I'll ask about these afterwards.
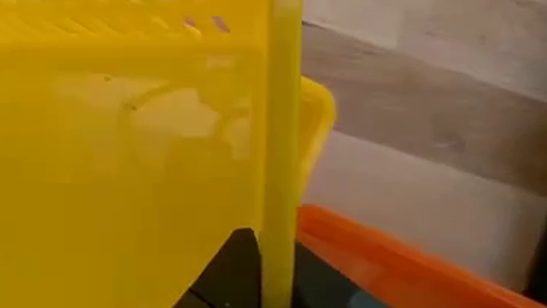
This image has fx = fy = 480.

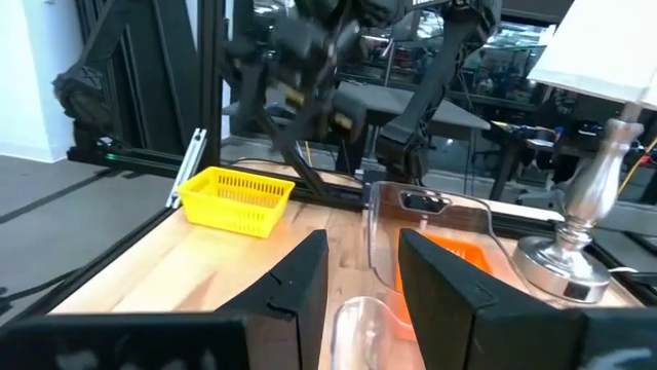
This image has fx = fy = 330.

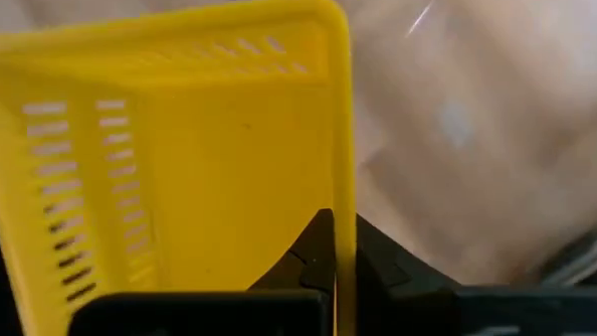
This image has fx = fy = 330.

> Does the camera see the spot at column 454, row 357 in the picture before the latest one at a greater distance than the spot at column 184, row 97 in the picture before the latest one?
Nope
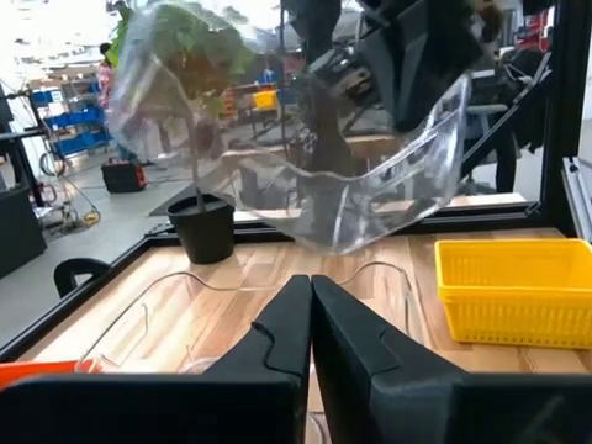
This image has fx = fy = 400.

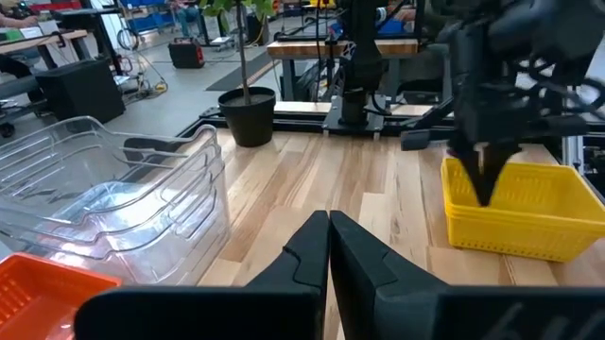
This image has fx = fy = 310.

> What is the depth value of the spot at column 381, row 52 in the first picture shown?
24.0 cm
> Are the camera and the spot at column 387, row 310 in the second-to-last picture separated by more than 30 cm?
Yep
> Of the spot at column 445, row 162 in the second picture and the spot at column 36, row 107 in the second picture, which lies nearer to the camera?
The spot at column 36, row 107 in the second picture
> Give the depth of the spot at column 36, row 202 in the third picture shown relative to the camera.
13.1 cm
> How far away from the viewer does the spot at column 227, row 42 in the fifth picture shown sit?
584.2 cm
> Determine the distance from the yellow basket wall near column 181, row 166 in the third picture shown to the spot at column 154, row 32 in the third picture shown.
9.8 cm
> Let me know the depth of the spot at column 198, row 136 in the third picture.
17.9 cm
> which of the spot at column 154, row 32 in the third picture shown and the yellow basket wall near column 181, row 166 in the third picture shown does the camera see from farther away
The yellow basket wall near column 181, row 166 in the third picture shown
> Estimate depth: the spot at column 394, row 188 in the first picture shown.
24.6 cm
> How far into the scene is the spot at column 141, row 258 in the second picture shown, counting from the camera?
41.6 cm
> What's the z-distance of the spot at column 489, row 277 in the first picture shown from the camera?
26.1 cm
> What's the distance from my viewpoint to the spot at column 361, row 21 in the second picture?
41.1 cm
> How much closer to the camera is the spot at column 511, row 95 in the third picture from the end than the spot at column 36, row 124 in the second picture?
227.8 cm
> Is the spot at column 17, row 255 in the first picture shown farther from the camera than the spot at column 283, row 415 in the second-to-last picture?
Yep
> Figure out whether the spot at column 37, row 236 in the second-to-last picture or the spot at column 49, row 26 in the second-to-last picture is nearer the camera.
The spot at column 37, row 236 in the second-to-last picture
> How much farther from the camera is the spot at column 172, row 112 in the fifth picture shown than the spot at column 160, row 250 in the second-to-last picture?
260.6 cm
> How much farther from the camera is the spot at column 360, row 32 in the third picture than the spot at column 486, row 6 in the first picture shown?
7.6 cm
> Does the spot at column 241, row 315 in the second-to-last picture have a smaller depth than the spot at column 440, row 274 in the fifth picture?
Nope
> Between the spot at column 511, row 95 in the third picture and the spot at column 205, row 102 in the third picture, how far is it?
29.4 cm
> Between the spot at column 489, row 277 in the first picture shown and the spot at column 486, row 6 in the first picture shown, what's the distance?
13.6 cm
